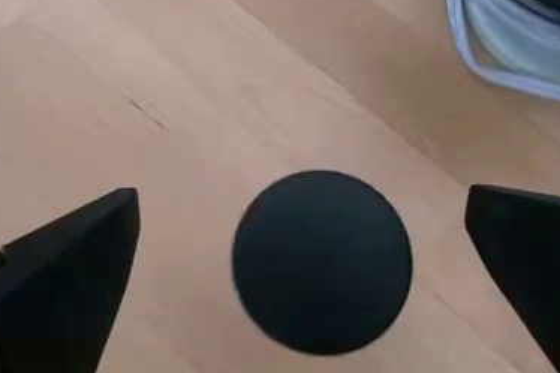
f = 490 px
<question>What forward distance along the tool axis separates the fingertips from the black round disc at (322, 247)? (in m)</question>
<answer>0.008</answer>
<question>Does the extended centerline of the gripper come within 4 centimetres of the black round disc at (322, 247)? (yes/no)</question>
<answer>yes</answer>
